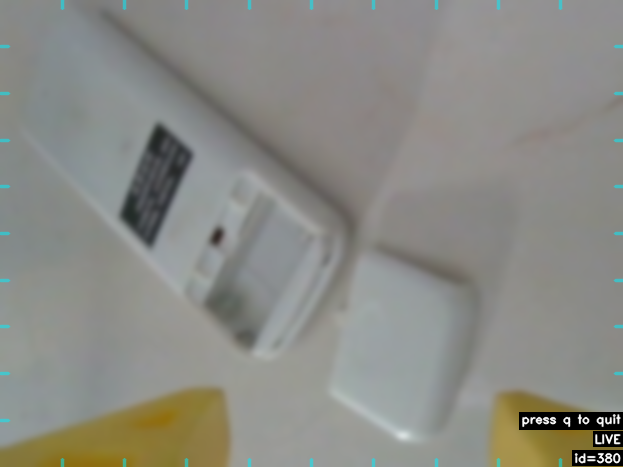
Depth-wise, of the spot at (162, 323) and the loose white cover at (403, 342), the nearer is the loose white cover at (403, 342).
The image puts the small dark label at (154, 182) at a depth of 18.9 cm.
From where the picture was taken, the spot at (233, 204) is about 17.5 cm away.
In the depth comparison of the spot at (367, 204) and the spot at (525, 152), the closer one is the spot at (525, 152).
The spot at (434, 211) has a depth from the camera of 16.0 cm.
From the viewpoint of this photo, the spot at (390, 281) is 16.5 cm away.
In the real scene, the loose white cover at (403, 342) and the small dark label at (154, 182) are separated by 8.9 cm, point to point.
